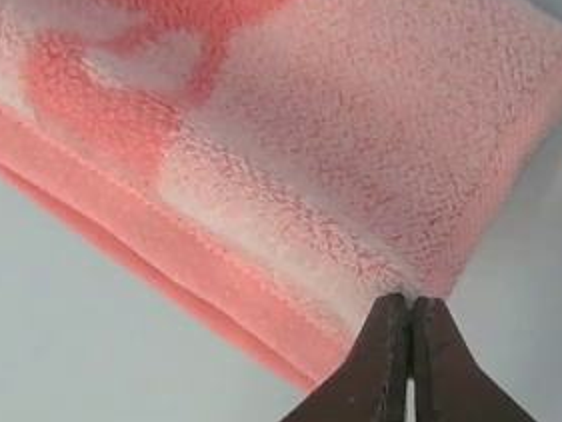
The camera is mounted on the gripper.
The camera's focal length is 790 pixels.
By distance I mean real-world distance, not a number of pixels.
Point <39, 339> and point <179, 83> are 0.12m apart.
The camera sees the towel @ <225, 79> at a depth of 0.22m.
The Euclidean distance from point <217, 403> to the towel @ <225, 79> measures 0.11m.
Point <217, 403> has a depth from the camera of 0.26m.
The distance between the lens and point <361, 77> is 0.22m.
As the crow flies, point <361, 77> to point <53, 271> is 0.13m.
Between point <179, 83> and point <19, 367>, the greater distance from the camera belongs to point <19, 367>.
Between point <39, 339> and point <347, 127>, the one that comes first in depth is point <347, 127>.
